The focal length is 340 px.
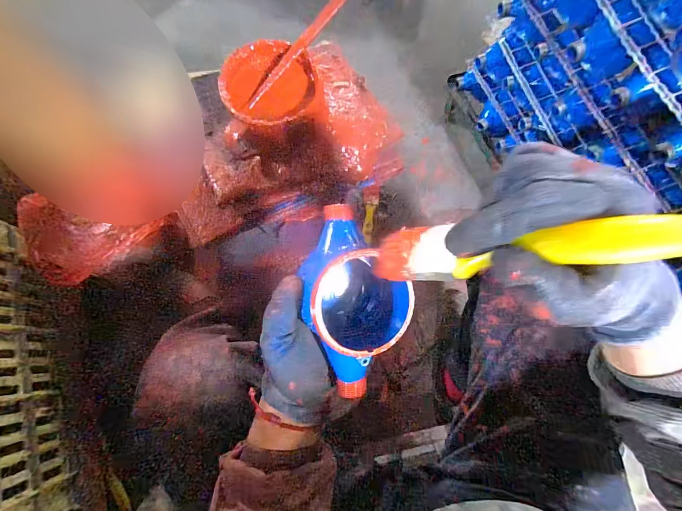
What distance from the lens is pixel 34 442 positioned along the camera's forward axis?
0.523m

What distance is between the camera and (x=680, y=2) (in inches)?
15.52

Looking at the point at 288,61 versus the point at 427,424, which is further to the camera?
the point at 288,61

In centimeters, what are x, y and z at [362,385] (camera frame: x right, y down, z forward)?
(1.9, 11.3, 29.9)

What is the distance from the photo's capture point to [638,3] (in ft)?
1.397

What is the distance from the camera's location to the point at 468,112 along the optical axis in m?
0.820

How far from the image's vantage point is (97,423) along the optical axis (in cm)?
65.0

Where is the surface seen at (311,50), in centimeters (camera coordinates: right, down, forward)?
(-5.3, -36.6, 61.4)

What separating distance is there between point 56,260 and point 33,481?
0.351 meters

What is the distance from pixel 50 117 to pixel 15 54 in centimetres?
12.3

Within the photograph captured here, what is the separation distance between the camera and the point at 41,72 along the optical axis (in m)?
0.752

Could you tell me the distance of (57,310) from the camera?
0.638m

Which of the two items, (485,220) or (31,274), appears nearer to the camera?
(485,220)

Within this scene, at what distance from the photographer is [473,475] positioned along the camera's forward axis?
404 mm

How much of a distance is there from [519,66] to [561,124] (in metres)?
0.131

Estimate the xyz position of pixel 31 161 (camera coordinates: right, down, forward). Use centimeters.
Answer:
(-66.2, -20.1, 73.4)

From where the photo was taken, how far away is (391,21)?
1.075 meters

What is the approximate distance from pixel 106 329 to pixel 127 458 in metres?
0.261

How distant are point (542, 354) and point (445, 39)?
0.975 meters

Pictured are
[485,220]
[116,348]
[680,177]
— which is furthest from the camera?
[116,348]

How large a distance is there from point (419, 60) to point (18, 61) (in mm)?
971

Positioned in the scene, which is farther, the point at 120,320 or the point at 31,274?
the point at 120,320

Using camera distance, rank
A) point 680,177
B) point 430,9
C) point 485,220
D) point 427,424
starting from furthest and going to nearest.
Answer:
1. point 430,9
2. point 680,177
3. point 427,424
4. point 485,220
